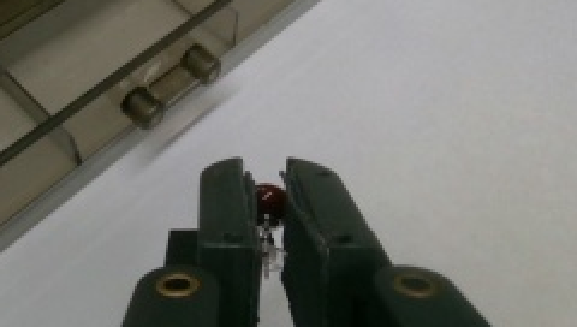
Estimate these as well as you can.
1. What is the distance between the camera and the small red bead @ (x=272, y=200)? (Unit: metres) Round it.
0.09 m
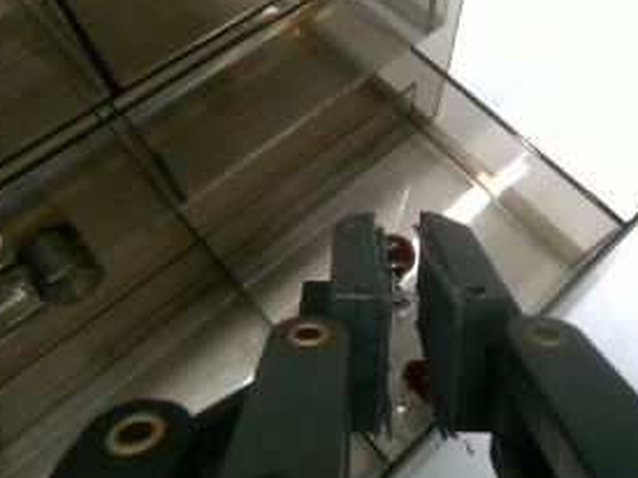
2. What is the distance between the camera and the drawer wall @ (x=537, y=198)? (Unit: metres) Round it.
0.13 m
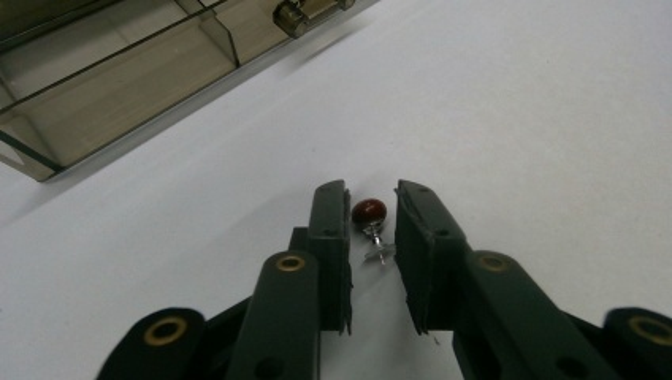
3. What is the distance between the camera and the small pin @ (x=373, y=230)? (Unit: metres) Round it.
0.11 m
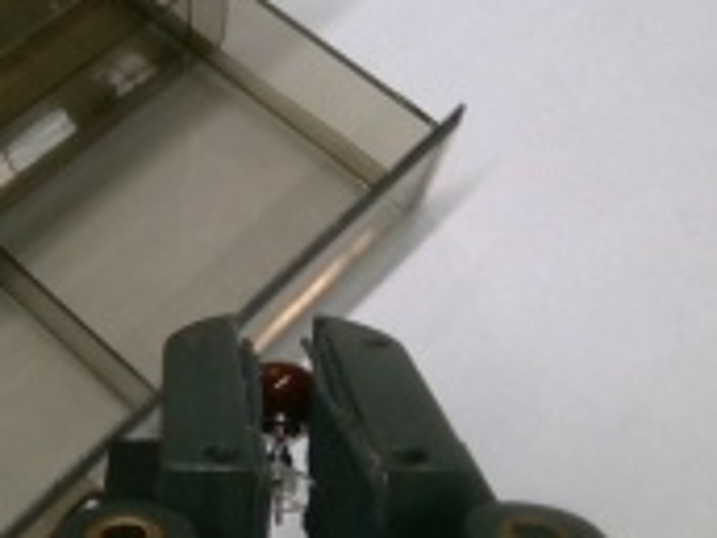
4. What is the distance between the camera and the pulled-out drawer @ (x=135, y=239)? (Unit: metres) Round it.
0.19 m
